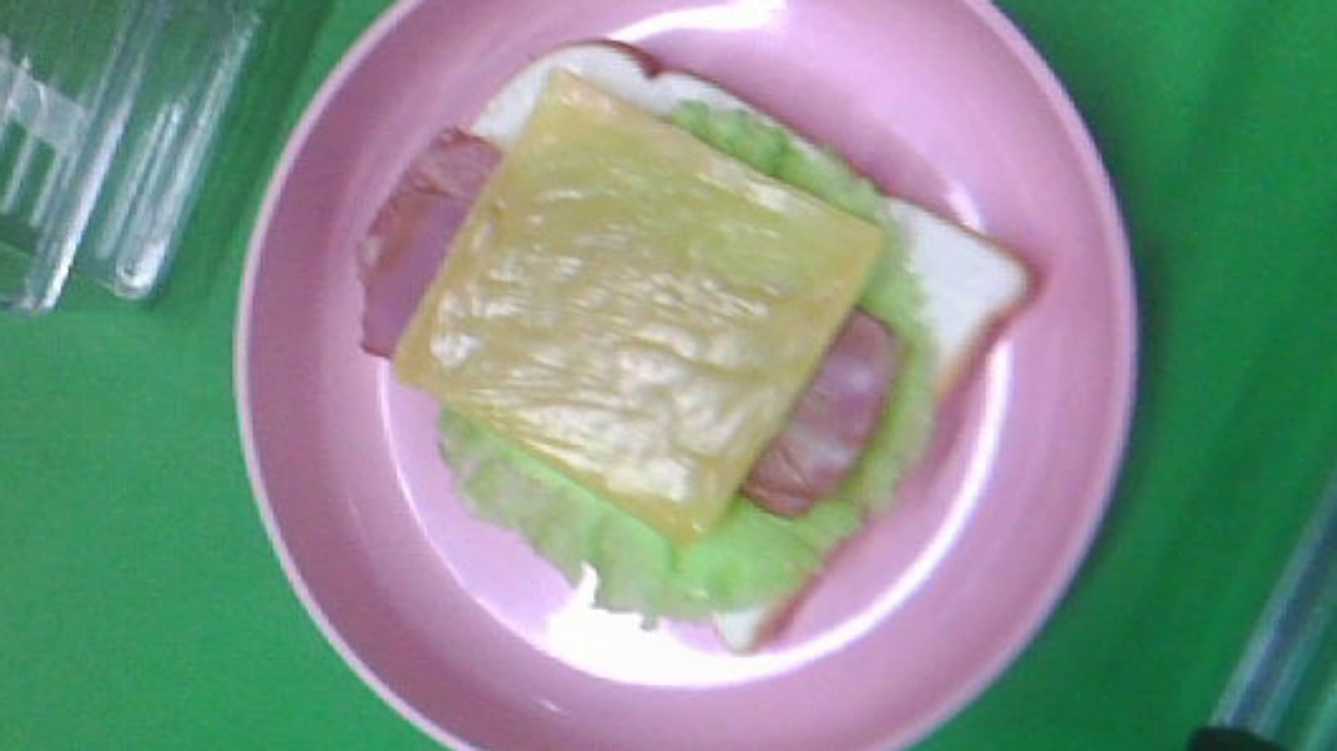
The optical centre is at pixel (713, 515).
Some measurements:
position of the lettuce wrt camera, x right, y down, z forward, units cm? (1.0, 1.0, 28.3)
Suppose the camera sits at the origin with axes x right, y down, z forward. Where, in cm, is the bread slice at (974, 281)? (5.7, -4.9, 27.2)
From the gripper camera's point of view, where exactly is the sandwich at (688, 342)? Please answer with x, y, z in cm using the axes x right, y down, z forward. (-0.5, -3.8, 28.2)
